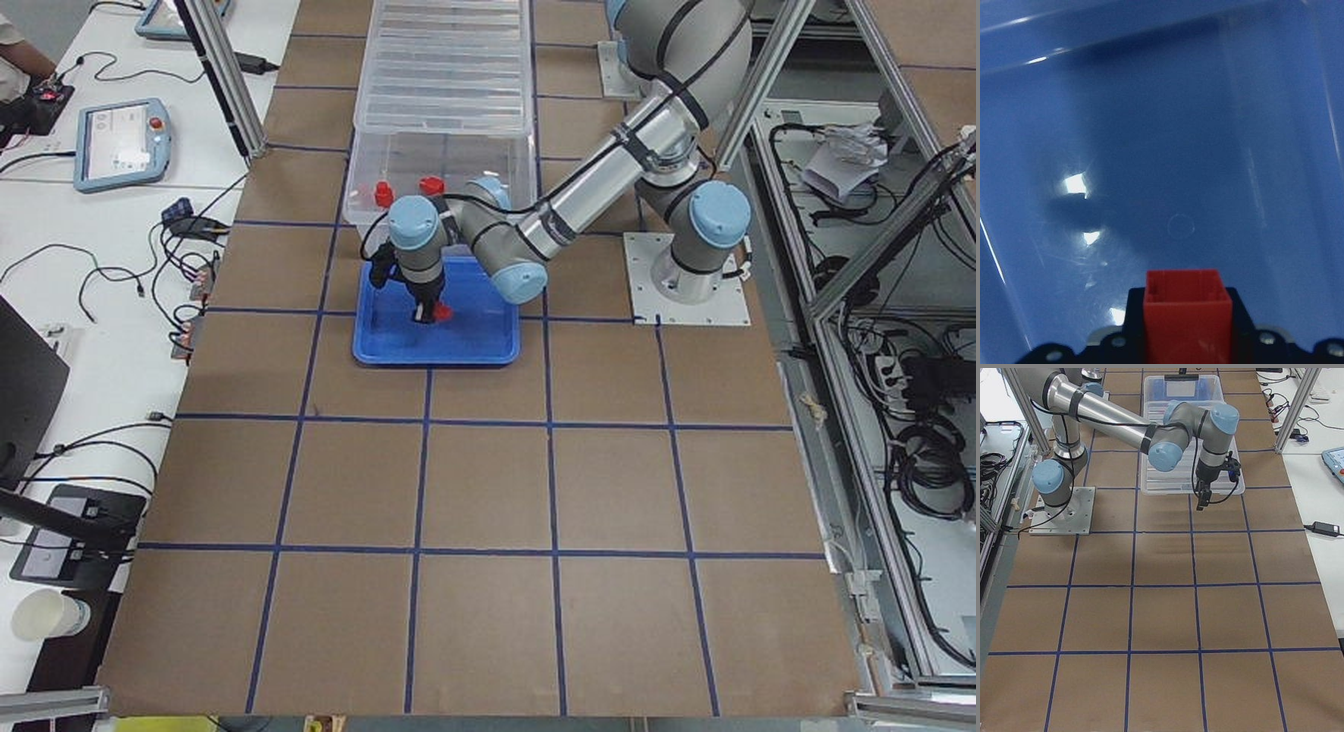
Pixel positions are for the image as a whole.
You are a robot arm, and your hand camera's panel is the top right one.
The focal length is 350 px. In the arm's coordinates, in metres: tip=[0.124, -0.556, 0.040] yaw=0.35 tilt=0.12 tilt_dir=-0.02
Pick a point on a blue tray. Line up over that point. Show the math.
Blue tray: at (1214, 136)
Going straight down, the gripper lands at: (1182, 309)
Gap right in the image ≈ 0.026 m
Gap up in the image ≈ 0.078 m
Image right, in the arm's axes = (cos(yaw), sin(yaw)) = (cos(0.35), sin(0.35)) = (0.939, 0.343)
Image up, in the arm's axes = (-sin(yaw), cos(yaw)) = (-0.343, 0.939)
Move = gap right × image right + gap up × image up = 0.026 × (0.939, 0.343) + 0.078 × (-0.343, 0.939) = (-0.002, 0.082) m
Goal = tip + move = (0.124, -0.556) + (-0.002, 0.082) = (0.122, -0.474) m
Distance to move = √((-0.002)² + 0.082²) = 0.082 m
Lined up already (within 0.02 m)? 0.082 ≥ 0.02, so no
